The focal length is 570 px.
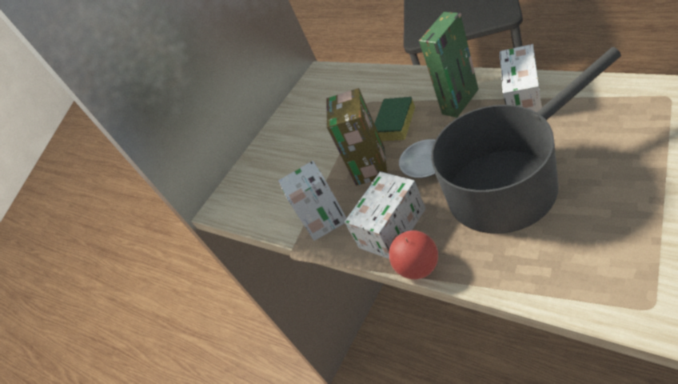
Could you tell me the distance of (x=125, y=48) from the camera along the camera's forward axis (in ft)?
3.56

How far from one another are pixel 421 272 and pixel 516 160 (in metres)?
0.30

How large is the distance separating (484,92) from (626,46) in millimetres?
1554

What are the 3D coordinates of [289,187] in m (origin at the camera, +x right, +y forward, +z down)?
(-0.091, 1.048, -0.008)

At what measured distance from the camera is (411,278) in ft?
3.10

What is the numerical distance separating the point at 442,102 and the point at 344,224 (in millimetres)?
330

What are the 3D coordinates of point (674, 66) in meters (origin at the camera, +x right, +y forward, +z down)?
(1.315, 2.246, -0.490)

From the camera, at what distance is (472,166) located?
1086mm

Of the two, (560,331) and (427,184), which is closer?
(560,331)

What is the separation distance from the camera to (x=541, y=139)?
39.12 inches

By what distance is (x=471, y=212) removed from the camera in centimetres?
95.1

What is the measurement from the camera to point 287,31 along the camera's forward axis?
144.2cm

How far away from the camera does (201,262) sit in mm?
2476

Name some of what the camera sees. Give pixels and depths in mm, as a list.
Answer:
- bowl (417, 159): 1151 mm
- box (520, 78): 1084 mm

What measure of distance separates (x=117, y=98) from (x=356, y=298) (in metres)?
1.10

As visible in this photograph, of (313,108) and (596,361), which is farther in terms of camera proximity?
(596,361)

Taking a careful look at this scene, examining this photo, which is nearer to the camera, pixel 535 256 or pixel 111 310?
pixel 535 256

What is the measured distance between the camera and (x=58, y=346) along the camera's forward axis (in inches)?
96.42
